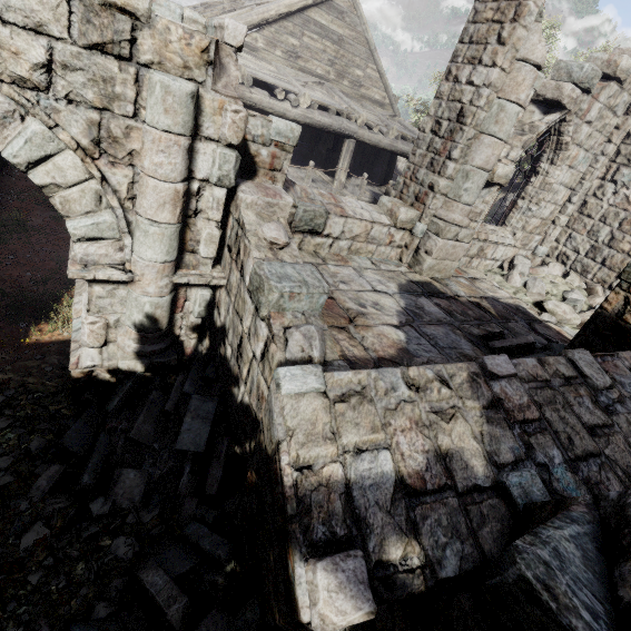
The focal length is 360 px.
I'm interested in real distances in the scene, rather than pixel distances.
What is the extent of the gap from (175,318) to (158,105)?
287 centimetres

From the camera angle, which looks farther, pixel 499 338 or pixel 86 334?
pixel 499 338

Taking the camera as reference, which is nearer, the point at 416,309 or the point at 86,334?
the point at 86,334

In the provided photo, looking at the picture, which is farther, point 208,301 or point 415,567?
point 208,301

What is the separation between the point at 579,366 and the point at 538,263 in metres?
9.24

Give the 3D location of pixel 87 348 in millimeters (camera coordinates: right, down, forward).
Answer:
(-3140, 451, 5016)

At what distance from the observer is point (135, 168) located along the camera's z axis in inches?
157

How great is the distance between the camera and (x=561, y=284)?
9423 millimetres

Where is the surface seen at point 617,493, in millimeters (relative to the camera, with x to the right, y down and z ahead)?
(1521, 895, 1785)

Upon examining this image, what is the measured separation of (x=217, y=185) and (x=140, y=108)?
3.61 ft

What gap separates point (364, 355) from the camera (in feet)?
15.1

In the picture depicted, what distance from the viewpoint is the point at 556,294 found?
29.8ft

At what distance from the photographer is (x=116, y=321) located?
197 inches

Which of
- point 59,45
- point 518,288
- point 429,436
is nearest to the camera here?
point 429,436

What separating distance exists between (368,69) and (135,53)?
43.6ft

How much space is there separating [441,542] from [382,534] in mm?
343

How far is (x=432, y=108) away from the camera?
24.2 ft

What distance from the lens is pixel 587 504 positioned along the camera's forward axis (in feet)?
6.00

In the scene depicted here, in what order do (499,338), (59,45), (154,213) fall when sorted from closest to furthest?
(59,45), (154,213), (499,338)

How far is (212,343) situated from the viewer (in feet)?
18.6

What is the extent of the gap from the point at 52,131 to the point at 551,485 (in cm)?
515

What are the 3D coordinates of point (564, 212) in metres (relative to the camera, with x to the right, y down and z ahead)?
(7.17, -2.99, 9.95)

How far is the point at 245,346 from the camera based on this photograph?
4.40 metres
